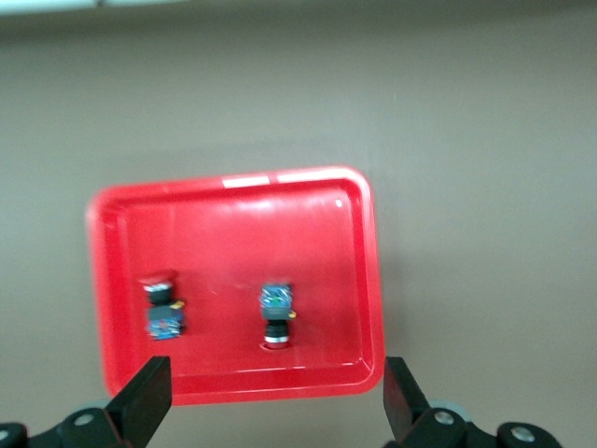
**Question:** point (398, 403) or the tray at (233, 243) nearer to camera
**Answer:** Point (398, 403)

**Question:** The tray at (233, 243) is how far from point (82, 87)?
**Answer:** 0.274 m

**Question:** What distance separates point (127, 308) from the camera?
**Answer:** 0.448 m

